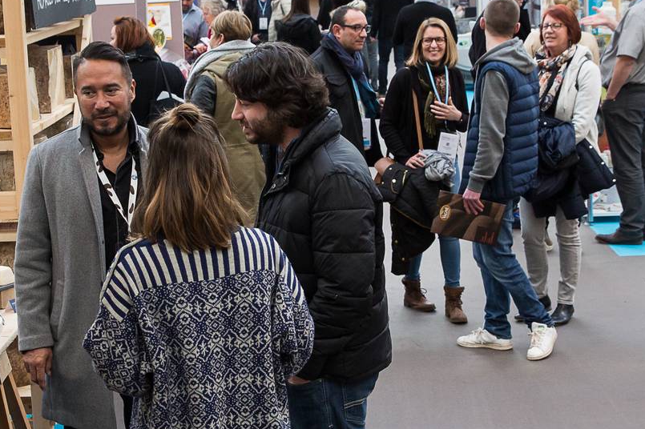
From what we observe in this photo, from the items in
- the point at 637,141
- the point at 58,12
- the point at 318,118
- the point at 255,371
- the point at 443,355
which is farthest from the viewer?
the point at 637,141

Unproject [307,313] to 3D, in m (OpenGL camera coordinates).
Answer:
(-0.04, -0.23, -2.92)

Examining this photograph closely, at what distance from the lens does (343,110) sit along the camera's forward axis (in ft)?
20.4

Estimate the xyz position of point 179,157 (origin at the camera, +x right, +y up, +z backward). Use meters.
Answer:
(-0.30, 0.12, -2.69)

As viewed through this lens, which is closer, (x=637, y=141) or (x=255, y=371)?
(x=255, y=371)

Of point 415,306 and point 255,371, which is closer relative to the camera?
point 255,371

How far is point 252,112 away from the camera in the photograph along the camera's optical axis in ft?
10.9

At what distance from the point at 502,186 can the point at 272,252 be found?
329 centimetres

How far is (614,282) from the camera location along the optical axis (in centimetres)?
763

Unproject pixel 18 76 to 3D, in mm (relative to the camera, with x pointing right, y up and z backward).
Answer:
(-1146, 520, -4767)

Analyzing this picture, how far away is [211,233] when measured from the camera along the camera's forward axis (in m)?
2.69

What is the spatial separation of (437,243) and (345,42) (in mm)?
3110

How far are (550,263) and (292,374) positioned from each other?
207 inches

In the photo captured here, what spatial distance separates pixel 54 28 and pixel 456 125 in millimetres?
2048

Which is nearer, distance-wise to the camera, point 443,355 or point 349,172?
point 349,172

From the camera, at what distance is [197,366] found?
8.93 feet

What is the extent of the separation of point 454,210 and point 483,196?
0.64 ft

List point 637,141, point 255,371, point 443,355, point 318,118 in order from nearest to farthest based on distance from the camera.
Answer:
point 255,371 → point 318,118 → point 443,355 → point 637,141

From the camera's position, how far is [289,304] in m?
2.82

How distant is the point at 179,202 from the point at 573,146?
4.02 meters

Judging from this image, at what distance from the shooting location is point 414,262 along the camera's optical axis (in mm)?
7283

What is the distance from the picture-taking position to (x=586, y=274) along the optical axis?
782 centimetres

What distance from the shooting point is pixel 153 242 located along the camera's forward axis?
8.91ft
